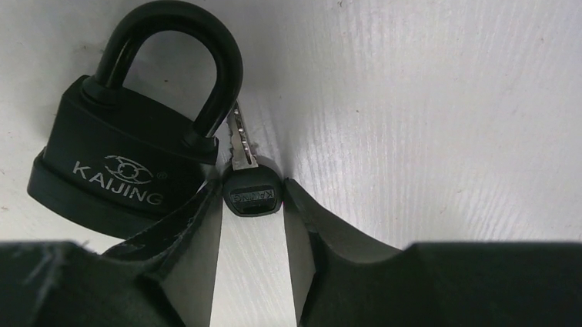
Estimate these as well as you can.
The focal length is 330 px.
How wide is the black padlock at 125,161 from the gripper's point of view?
Something like 4.9cm.
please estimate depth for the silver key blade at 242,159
The silver key blade at 242,159 sits about 13.3cm away.
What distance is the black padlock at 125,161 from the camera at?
About 10.3cm.
